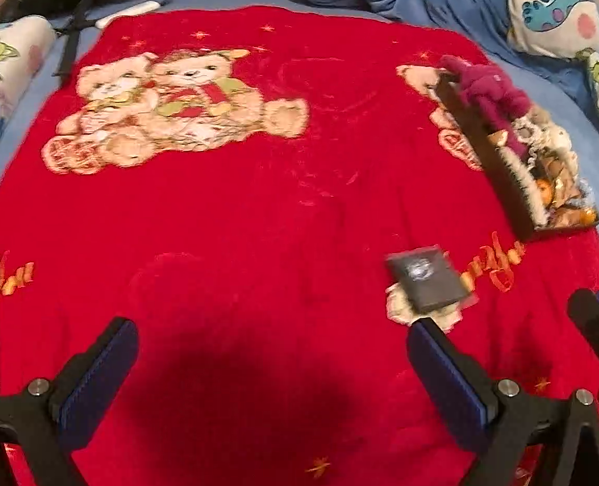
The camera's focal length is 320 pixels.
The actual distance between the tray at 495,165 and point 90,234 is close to 20 inches.
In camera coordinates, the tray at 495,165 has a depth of 15 inches.
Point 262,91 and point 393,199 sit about 9 inches from each other.
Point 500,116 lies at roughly 15 inches from the camera.
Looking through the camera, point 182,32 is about 19 inches away.
